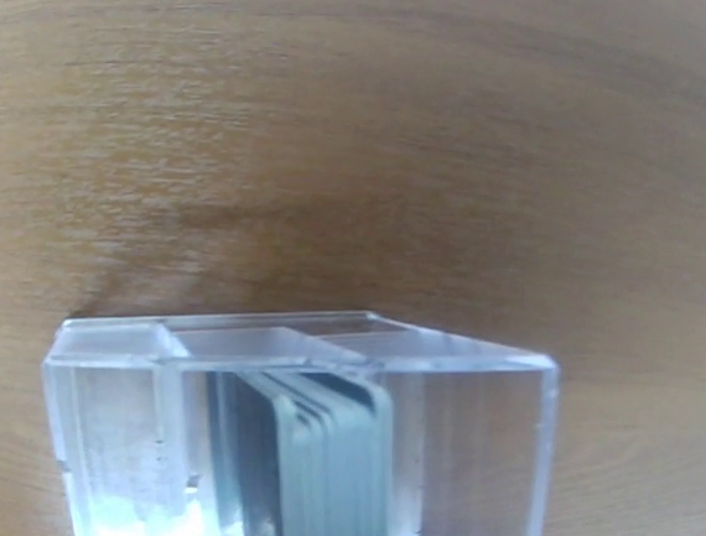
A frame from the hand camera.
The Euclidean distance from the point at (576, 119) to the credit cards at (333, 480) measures 5.3 in.
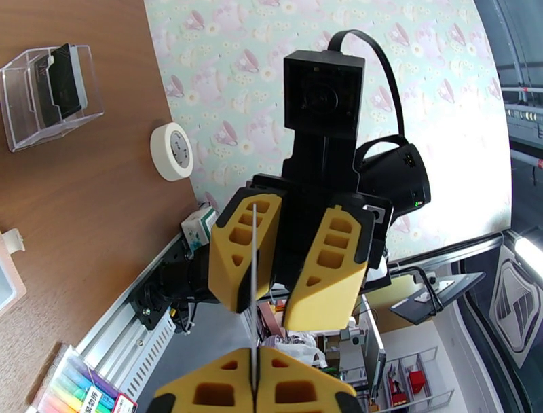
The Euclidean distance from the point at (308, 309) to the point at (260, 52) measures 25.5 in.
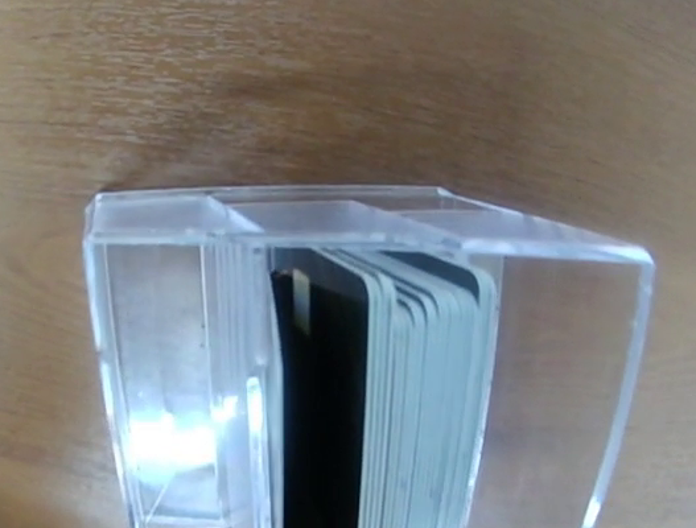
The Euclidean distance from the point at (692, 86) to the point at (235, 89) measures 5.3 in.
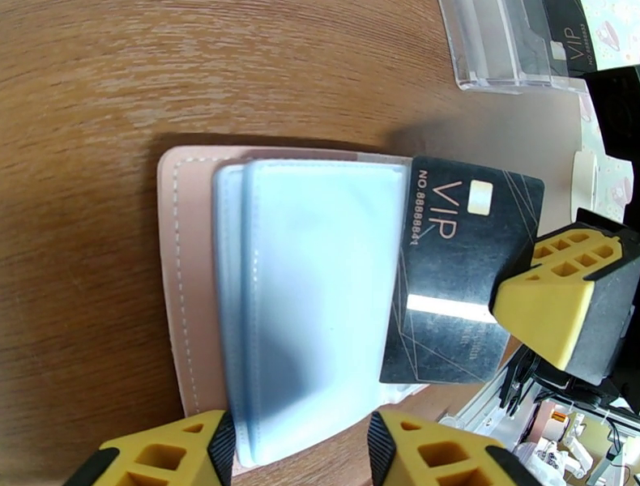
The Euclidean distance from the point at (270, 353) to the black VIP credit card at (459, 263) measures 2.6 in.
